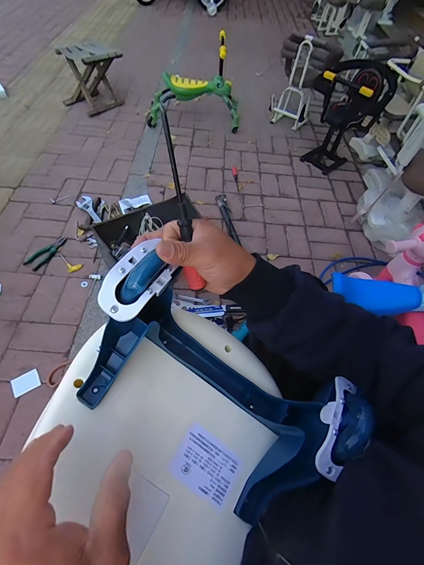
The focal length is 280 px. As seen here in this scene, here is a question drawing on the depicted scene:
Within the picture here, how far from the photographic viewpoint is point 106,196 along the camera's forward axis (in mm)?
1333

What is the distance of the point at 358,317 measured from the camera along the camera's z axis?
0.358 meters

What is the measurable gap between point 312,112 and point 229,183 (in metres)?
0.935

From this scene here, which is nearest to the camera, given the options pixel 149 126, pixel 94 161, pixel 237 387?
pixel 237 387

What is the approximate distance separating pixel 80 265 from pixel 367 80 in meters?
1.580

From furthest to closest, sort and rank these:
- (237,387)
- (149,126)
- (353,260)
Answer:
(149,126)
(353,260)
(237,387)

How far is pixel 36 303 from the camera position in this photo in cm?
98.8

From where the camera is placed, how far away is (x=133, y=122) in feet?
5.542

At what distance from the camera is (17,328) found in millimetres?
933

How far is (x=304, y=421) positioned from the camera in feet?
1.121

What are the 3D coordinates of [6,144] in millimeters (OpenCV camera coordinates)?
(-1076, -720, 1450)

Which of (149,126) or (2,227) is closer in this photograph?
(2,227)

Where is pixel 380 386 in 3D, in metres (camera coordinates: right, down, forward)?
(0.195, 0.121, 0.322)

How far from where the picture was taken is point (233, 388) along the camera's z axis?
0.407 metres

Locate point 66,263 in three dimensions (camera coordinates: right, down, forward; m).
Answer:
(-0.575, -0.076, 1.094)

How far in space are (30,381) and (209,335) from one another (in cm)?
73.7

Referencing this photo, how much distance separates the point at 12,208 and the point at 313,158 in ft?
5.139

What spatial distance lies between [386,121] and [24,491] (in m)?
1.928

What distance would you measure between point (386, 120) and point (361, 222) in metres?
0.631

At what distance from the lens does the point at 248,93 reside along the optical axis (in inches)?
72.27

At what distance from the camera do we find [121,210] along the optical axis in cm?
127.3

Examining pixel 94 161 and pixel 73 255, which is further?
pixel 94 161

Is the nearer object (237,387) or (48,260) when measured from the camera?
(237,387)
